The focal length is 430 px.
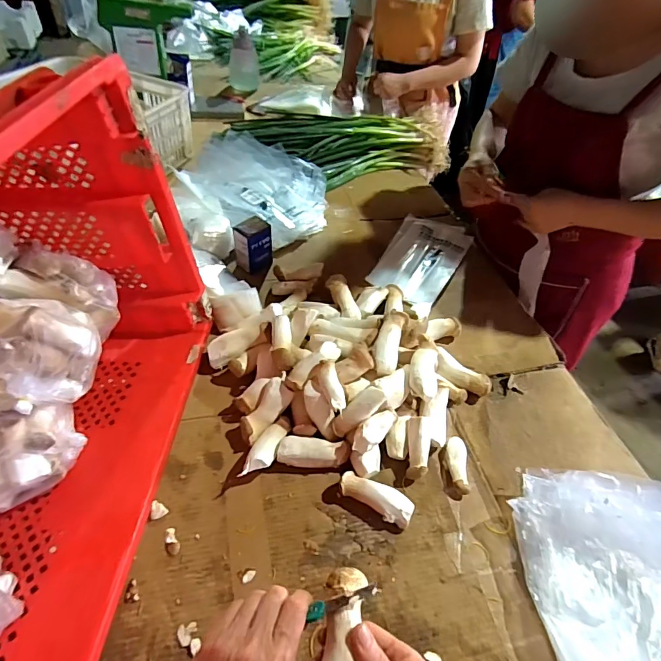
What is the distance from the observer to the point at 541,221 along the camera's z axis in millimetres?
828

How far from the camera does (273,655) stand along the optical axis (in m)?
0.312

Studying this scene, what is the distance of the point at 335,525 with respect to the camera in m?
0.564

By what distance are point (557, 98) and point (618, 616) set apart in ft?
2.599

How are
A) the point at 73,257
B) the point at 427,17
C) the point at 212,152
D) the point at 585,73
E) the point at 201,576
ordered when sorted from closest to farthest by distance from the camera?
the point at 201,576 < the point at 73,257 < the point at 585,73 < the point at 212,152 < the point at 427,17

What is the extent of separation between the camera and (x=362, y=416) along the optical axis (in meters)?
0.595

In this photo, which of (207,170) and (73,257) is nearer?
(73,257)

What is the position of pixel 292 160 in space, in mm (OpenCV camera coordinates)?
(-95, -427, 1080)

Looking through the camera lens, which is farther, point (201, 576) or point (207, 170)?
point (207, 170)

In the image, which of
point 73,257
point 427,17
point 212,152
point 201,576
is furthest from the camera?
point 427,17

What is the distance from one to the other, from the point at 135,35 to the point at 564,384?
142.8cm

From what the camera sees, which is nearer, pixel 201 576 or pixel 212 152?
pixel 201 576

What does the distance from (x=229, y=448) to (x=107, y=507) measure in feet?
0.546

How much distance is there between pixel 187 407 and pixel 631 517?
0.615 metres

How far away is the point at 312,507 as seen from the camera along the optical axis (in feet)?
1.881

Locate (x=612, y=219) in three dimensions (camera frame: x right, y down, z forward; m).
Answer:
(0.518, -0.204, 0.791)

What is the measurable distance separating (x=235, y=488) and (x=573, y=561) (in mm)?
434

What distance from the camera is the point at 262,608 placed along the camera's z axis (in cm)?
34.5

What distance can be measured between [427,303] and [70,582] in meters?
0.697

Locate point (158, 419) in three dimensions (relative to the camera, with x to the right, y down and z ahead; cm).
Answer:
(-24.5, 12.7, 61.1)

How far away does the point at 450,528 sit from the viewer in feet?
1.857

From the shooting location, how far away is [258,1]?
205.5cm

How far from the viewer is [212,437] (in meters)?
0.636
